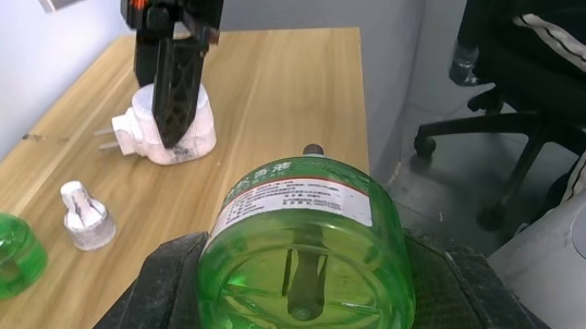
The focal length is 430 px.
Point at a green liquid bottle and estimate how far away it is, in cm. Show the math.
Position in the image: (306, 295)
Edge pixels: (199, 283), (406, 255)
Apparent size = sqrt((406 - 199)^2 + (283 - 255)^2) = 209 px
Physical size: about 4.2 cm
Depth = focal length * physical size / apparent size = 430 * 4.2 / 209 = 8.6 cm
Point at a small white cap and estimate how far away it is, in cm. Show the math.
Position in the image: (88, 223)
Edge pixels: (67, 183), (100, 246)
Apparent size = sqrt((100 - 67)^2 + (246 - 183)^2) = 71 px
Physical size: about 4.3 cm
Depth = focal length * physical size / apparent size = 430 * 4.3 / 71 = 26.0 cm
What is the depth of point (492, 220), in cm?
102.9
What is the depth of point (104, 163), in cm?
33.2
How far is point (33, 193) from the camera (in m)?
0.31
